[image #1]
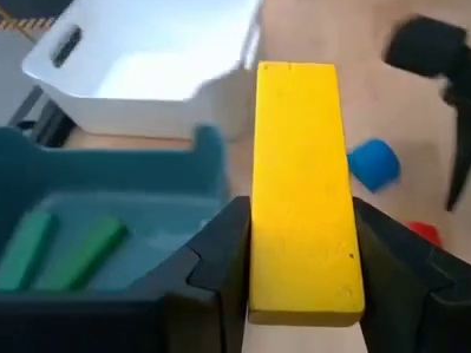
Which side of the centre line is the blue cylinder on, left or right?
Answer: right
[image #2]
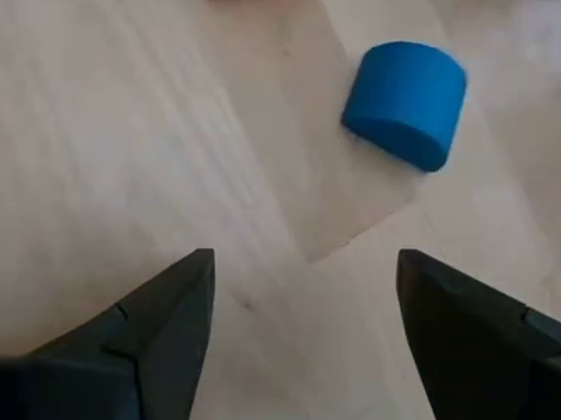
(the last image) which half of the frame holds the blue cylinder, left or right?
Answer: right
